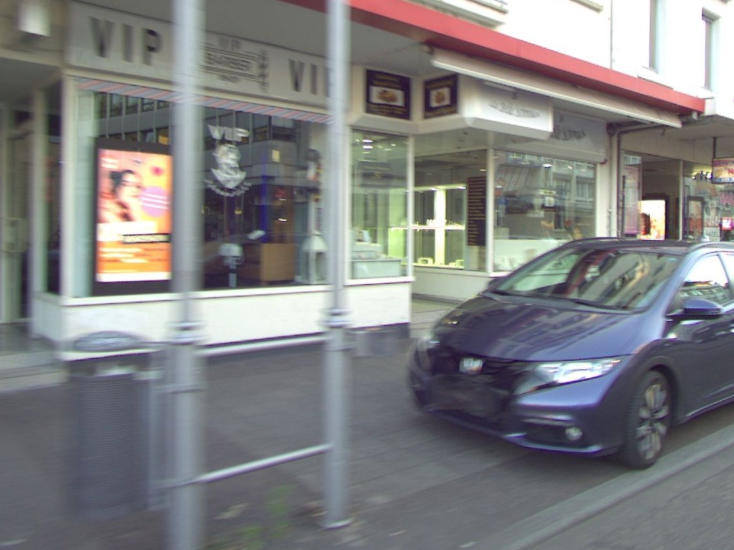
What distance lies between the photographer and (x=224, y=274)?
389 inches

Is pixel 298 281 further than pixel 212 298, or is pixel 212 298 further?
pixel 298 281

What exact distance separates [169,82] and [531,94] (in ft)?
15.3

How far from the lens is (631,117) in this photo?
1172 cm

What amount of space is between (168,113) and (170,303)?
591 cm

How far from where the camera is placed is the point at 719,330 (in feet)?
16.0

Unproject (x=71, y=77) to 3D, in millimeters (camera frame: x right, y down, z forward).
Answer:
(-2675, -1726, 5800)

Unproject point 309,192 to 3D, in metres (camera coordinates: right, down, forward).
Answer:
(-0.72, -1.00, 8.14)

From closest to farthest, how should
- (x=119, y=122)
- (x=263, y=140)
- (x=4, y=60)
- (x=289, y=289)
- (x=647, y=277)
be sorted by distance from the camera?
(x=4, y=60)
(x=647, y=277)
(x=289, y=289)
(x=263, y=140)
(x=119, y=122)

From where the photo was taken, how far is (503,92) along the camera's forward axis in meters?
8.12

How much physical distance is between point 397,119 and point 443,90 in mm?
669

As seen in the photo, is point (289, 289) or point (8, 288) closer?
point (289, 289)

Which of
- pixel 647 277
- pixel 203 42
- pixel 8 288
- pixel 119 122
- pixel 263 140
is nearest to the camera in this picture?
pixel 203 42

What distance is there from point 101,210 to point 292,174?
286cm

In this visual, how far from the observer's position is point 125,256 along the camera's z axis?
627cm

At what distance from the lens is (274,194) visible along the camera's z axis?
337 inches

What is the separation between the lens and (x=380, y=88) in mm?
7944

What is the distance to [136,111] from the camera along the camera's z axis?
11.7 metres

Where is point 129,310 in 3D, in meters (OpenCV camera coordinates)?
(-2.30, 0.33, 6.33)

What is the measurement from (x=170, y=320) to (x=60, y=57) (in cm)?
258

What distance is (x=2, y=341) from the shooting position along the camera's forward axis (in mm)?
6298

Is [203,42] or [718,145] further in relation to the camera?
[718,145]

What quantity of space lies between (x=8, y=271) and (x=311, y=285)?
6.88 metres
